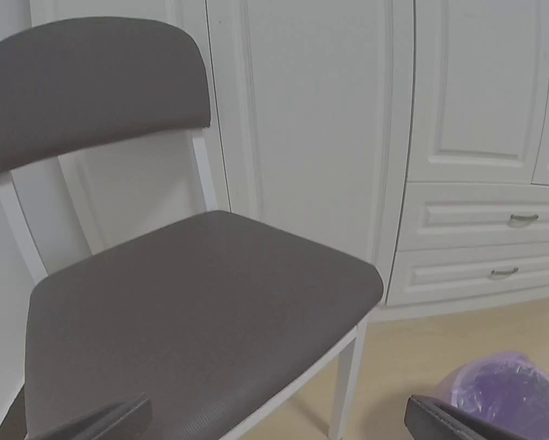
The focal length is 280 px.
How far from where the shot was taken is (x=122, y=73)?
15.34 inches

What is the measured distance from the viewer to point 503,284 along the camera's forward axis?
74.1 cm

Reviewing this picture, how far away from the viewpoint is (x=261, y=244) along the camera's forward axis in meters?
0.396

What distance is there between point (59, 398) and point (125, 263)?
223 millimetres

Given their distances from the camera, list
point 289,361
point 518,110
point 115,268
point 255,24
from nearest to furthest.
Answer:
point 289,361
point 115,268
point 255,24
point 518,110

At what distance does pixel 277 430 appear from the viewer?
20.24 inches

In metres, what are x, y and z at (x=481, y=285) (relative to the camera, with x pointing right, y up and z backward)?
(0.646, -0.186, -0.739)

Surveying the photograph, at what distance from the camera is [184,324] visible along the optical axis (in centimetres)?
25.5

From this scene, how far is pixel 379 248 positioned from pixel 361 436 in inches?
17.58

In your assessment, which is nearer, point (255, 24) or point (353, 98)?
point (255, 24)

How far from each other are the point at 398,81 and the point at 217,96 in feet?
1.186

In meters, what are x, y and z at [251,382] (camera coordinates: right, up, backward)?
(-0.018, -0.123, -0.194)

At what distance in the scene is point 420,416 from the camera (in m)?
0.072

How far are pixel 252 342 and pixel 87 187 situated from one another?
0.588 m

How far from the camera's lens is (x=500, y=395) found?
35.1 cm

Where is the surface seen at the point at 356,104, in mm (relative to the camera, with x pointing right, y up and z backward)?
(163, 236, -548)

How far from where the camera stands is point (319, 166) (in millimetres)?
600

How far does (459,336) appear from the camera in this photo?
0.704 m

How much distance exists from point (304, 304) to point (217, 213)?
30.3 cm

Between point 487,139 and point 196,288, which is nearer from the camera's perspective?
point 196,288

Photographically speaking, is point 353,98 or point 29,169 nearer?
point 353,98

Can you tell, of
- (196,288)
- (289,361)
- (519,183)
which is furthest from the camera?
(519,183)

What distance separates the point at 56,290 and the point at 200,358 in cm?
26.3
